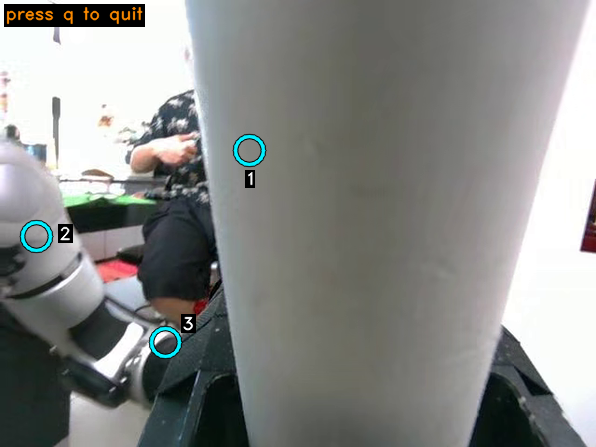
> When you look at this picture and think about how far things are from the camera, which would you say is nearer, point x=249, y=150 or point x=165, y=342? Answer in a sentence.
Point x=249, y=150 and point x=165, y=342 differ in depth, and the closer of them is point x=249, y=150.
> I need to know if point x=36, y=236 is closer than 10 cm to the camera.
No.
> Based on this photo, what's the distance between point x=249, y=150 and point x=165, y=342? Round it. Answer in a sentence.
Taking depth into account, point x=249, y=150 and point x=165, y=342 are 28 cm apart.
